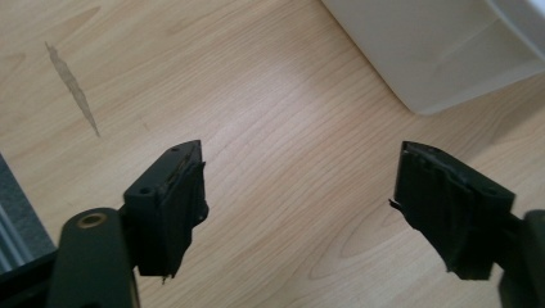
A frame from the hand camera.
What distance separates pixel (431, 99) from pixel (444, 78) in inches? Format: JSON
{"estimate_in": 0.9}

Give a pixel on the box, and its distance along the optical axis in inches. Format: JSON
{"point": [437, 51], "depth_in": 6.0}

